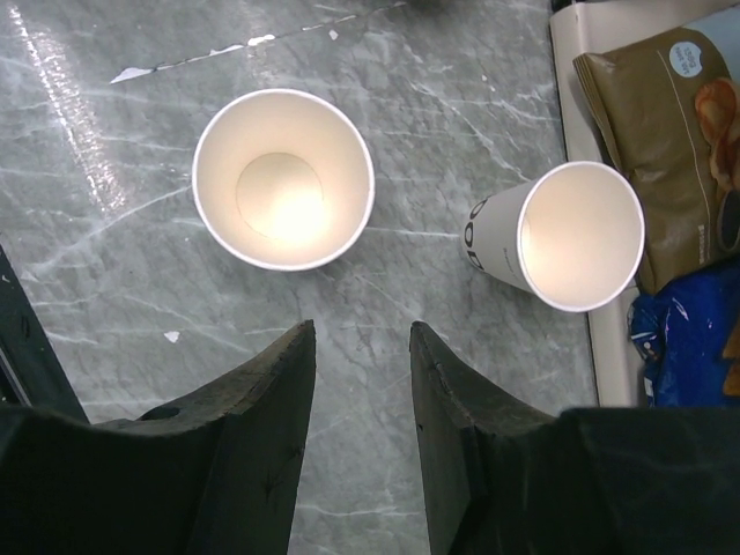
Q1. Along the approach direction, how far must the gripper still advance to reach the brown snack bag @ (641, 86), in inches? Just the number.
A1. 9.1

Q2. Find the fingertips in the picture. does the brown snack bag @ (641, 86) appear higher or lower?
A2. Higher.

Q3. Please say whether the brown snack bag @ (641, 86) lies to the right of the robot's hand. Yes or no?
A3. Yes.

